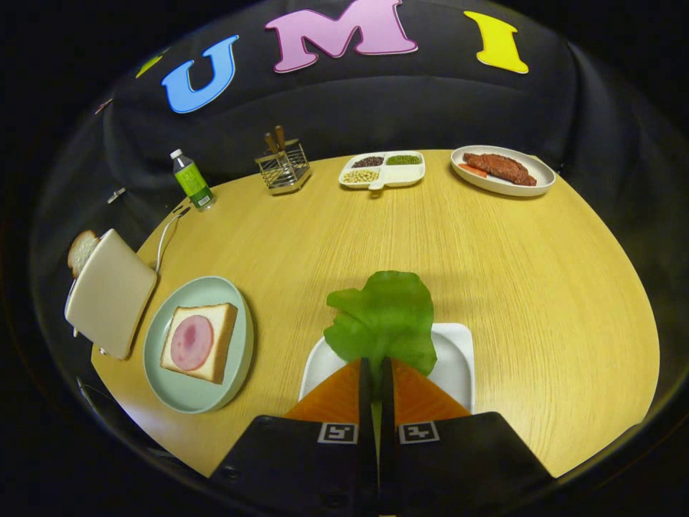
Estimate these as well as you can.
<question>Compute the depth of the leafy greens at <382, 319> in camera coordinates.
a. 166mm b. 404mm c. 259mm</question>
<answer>a. 166mm</answer>
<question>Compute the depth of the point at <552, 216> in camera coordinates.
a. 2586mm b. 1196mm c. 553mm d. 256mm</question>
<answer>d. 256mm</answer>
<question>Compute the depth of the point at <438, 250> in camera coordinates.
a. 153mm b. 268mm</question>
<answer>b. 268mm</answer>
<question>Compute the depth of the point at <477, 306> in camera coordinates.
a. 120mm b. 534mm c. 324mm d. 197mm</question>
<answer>d. 197mm</answer>
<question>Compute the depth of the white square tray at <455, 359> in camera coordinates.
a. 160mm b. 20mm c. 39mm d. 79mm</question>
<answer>a. 160mm</answer>
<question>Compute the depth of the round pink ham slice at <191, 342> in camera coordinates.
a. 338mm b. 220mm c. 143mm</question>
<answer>b. 220mm</answer>
